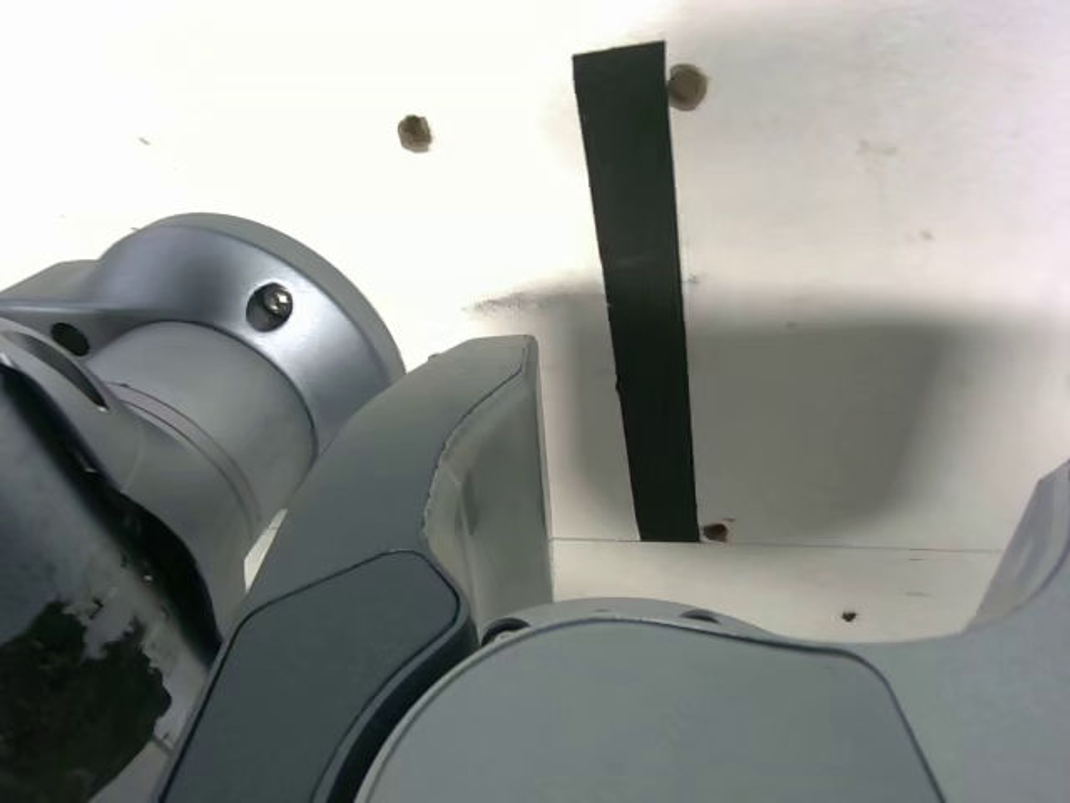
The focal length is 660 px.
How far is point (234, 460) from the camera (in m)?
0.160
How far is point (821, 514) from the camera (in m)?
0.200
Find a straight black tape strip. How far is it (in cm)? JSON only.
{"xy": [622, 99], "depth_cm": 14.4}
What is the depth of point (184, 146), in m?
0.173
